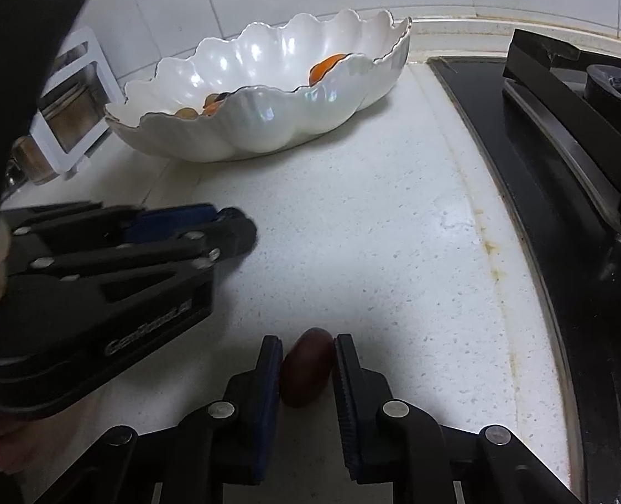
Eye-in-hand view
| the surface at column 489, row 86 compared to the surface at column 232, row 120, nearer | surface at column 232, row 120 |
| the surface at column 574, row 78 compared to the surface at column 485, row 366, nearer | surface at column 485, row 366 |
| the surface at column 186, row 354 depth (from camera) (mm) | 148 |
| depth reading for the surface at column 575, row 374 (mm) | 95 |
